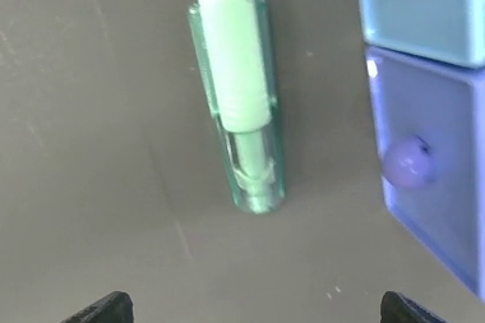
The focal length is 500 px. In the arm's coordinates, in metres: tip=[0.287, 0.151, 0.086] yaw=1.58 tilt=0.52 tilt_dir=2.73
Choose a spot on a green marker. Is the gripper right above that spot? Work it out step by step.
Green marker: pixel (236, 68)
Spot straight below the gripper: (218, 218)
Gap right in the picture ~ 0.006 m
Gap up in the picture ~ 0.063 m
Picture right, in the arm's axes = (cos(yaw), sin(yaw)) = (cos(1.58), sin(1.58)) = (-0.009, 1.000)
Picture up, in the arm's axes = (-sin(yaw), cos(yaw)) = (-1.000, -0.009)
Move = gap right * picture right + gap up * picture up = 0.006 * (-0.009, 1.000) + 0.063 * (-1.000, -0.009) = (-0.063, 0.005) m
New position = tip + move = (0.287, 0.151) + (-0.063, 0.005) = (0.224, 0.156) m
Length of the move = sqrt((-0.063)**2 + 0.005**2) = 0.063 m
Lined up (within 0.02 m)? 0.063 >= 0.02, so no
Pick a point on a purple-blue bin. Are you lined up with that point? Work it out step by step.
Purple-blue bin: pixel (440, 215)
Spot straight below the gripper: (218, 218)
Gap right in the picture ~ 0.071 m
Gap up in the picture ~ 0.016 m
Picture right, in the arm's axes = (cos(yaw), sin(yaw)) = (cos(1.58), sin(1.58)) = (-0.009, 1.000)
Picture up, in the arm's axes = (-sin(yaw), cos(yaw)) = (-1.000, -0.009)
Move = gap right * picture right + gap up * picture up = 0.071 * (-0.009, 1.000) + 0.016 * (-1.000, -0.009) = (-0.017, 0.071) m
New position = tip + move = (0.287, 0.151) + (-0.017, 0.071) = (0.270, 0.222) m
Length of the move = sqrt((-0.017)**2 + 0.071**2) = 0.073 m
Lined up (within 0.02 m)? 0.073 >= 0.02, so no
